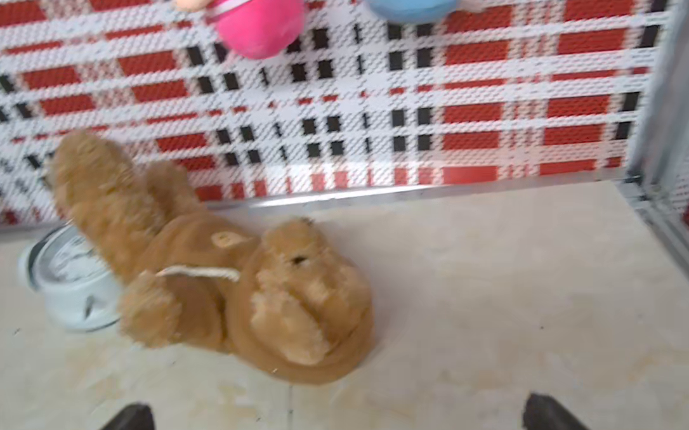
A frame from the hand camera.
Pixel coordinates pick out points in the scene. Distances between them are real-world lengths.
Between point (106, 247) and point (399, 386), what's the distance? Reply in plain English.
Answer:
Approximately 0.266m.
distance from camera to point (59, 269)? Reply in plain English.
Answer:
I'd estimate 0.428m.
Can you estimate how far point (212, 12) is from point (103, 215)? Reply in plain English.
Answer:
0.181m or so.
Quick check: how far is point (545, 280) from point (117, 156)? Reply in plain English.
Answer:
Close to 0.401m.
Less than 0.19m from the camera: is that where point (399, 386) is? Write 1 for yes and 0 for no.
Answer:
0
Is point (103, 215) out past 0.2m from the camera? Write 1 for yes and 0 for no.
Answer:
1
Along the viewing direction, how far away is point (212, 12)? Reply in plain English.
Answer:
0.324m or so.
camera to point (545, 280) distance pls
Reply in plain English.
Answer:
Close to 0.408m.
